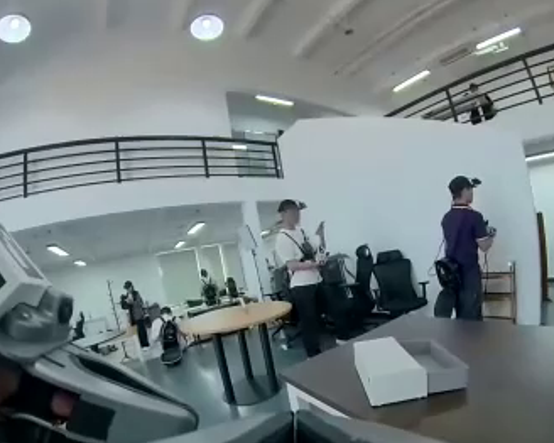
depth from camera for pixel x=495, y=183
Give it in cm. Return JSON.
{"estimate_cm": 229.9}
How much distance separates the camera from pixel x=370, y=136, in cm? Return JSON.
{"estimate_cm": 363.8}
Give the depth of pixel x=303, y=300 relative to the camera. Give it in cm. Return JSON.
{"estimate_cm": 256.6}
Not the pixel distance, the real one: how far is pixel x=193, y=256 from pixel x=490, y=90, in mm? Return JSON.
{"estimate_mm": 6790}
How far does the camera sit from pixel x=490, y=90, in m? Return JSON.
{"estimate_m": 3.491}
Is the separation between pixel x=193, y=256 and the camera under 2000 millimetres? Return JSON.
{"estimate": false}
